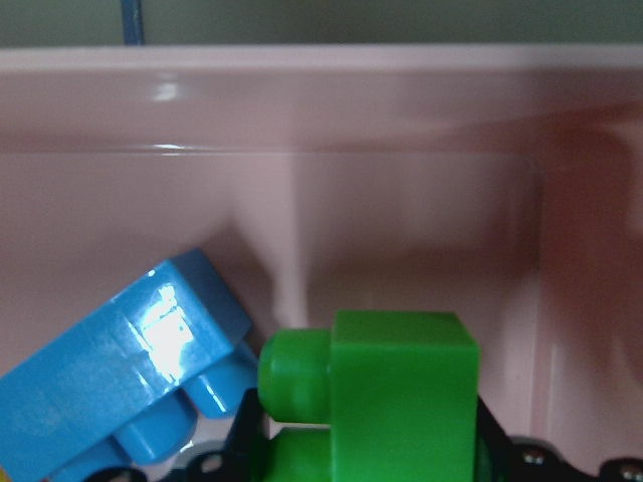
State the gripper-frame displacement from the fingertips to the blue block seen at 108,396. (in cm) A rough figure will do. Just the number. Positive means right and up and forward. -> [-8, +1, +0]
Which ways, and how much each, should the gripper shift so its fingertips land on the green block seen at 389,377 (cm)? A rough figure will do. Just the number. Positive means right and up and forward. -> [+1, +3, -4]
